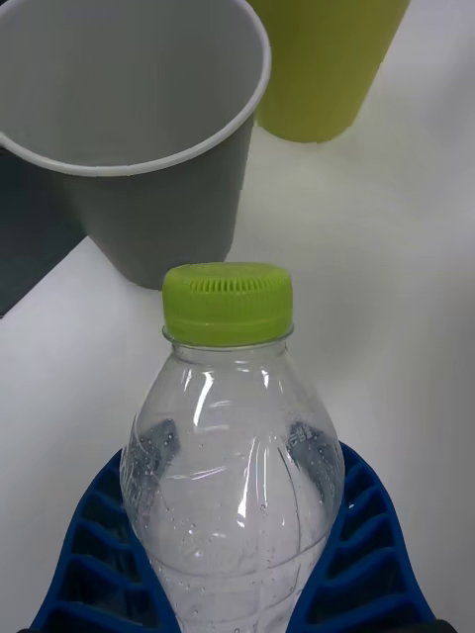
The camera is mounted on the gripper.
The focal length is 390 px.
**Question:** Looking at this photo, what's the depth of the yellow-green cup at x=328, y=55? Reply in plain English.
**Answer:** The camera is 41.0 centimeters from the yellow-green cup at x=328, y=55.

